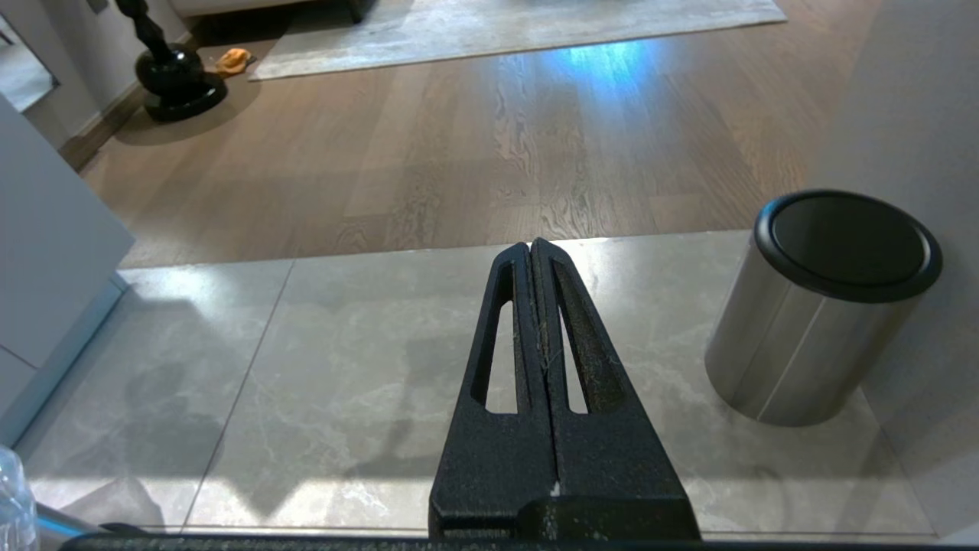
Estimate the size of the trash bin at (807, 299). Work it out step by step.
True size: about 35.3 cm
Opposite edges: (730, 404), (880, 201)
Size in the image = sqrt((880 - 730)^2 + (404 - 201)^2) = 252 px
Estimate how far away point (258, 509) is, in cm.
76.4
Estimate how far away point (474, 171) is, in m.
1.26
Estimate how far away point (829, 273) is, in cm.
58.1
